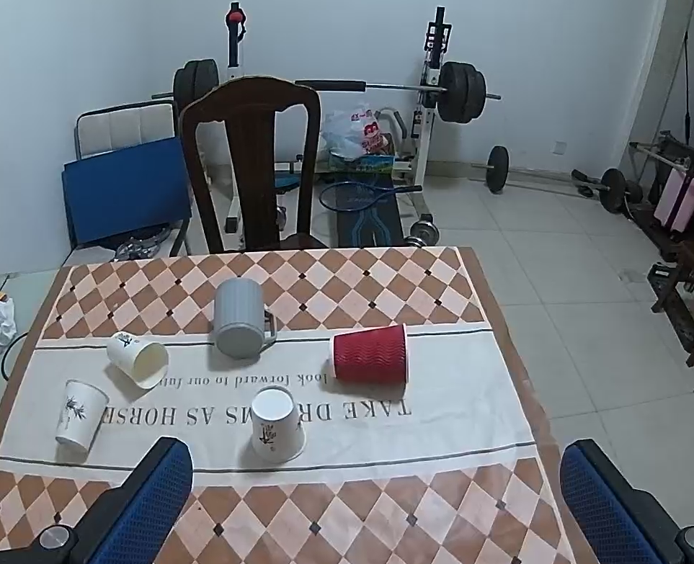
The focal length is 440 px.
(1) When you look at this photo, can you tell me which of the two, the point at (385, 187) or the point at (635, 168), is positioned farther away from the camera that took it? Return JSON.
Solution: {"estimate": "point at (635, 168)"}
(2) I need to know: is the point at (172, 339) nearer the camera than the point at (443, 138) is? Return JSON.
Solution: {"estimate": true}
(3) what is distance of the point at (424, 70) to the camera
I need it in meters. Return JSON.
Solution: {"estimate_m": 2.23}
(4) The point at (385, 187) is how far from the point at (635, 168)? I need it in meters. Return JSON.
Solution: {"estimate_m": 1.96}
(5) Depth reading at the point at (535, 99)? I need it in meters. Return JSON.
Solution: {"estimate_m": 2.37}
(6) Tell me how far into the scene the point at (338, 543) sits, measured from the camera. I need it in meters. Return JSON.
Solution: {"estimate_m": 0.45}
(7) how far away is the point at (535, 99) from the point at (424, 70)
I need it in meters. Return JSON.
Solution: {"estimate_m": 0.74}
